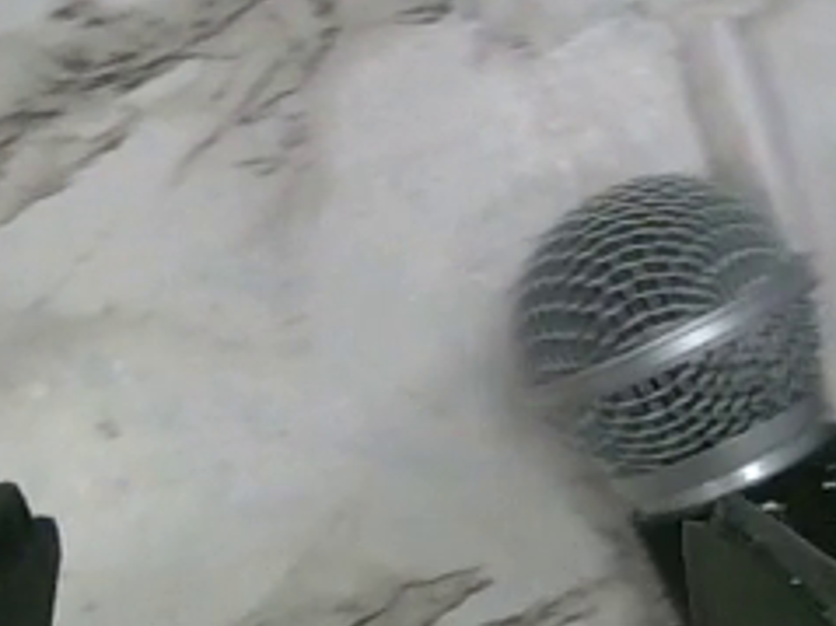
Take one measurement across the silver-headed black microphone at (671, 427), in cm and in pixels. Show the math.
Real span ≈ 3.8 cm
Edges: (589, 455), (821, 378)
Apparent span = √((821 − 589)² + (455 − 378)²) = 244 px
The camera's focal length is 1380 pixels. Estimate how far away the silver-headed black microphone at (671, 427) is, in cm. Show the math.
Depth = focal length × real span ÷ apparent span = 1380 × 3.8 ÷ 244 = 21.5 cm
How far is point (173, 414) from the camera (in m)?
0.259
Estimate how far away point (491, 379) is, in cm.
25.7
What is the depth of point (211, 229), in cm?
25.8
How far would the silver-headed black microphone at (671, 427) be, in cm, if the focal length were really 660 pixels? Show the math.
Depth = focal length × real span ÷ apparent span = 660 × 3.8 ÷ 244 = 10.3 cm
